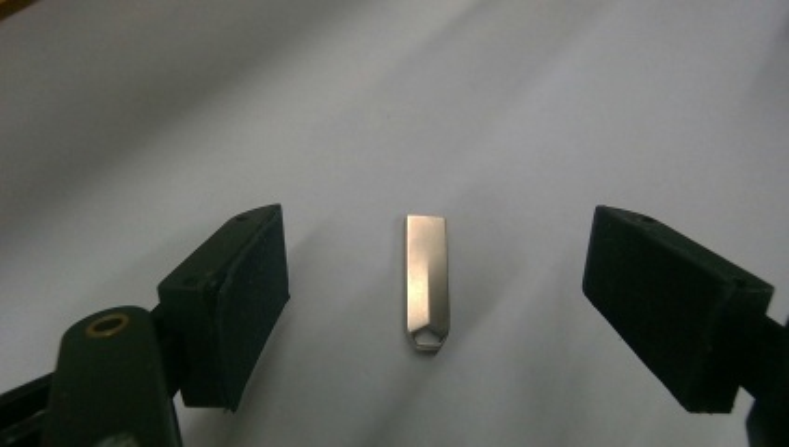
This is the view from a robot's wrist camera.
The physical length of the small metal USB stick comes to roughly 3.9cm.
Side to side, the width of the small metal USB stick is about 1.2cm.
